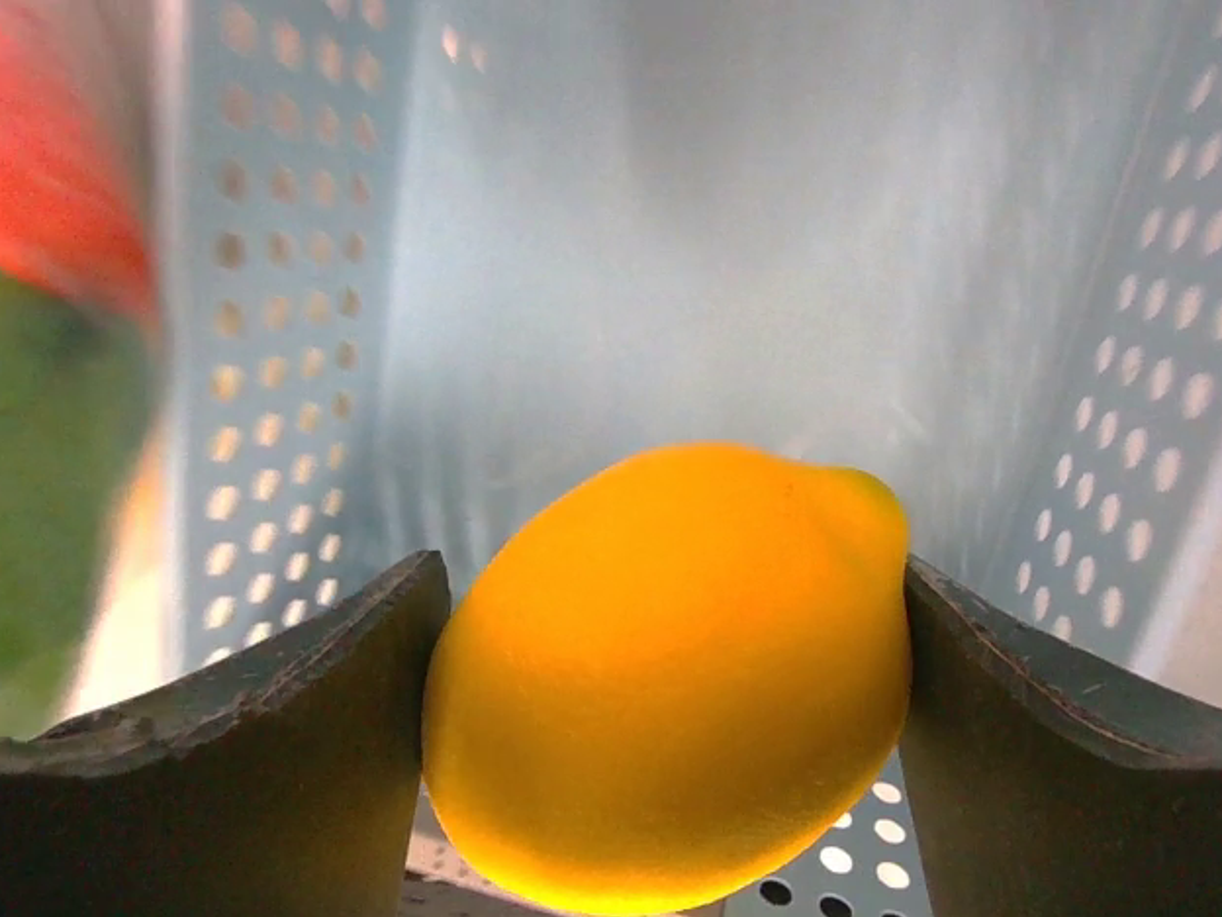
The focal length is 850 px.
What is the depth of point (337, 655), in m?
0.10
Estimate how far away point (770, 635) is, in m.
0.11
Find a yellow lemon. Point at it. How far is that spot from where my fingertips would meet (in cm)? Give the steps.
Where the fingertips would meet: at (664, 571), depth ≈ 14.9 cm
Yellow lemon: at (672, 669), depth ≈ 11.0 cm
Forward = object depth − fingertip depth = 11.0 − 14.9 = -3.9 cm
Right of the fingertips ≈ 0.1 cm
Down from the fingertips ≈ 0.8 cm
Total distance = √(forward² + right² + down²) = √((-3.9)² + 0.1² + 0.8²) = 4.0 cm
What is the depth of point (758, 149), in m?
0.22
